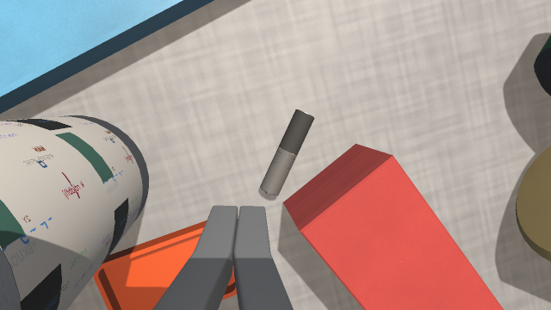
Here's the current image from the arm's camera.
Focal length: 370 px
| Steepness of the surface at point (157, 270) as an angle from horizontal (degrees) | 0 |
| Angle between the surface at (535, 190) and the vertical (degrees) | 0 |
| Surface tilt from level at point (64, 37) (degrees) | 0 |
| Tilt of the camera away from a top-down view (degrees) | 11 |
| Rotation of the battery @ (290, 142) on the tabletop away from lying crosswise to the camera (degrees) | 65 |
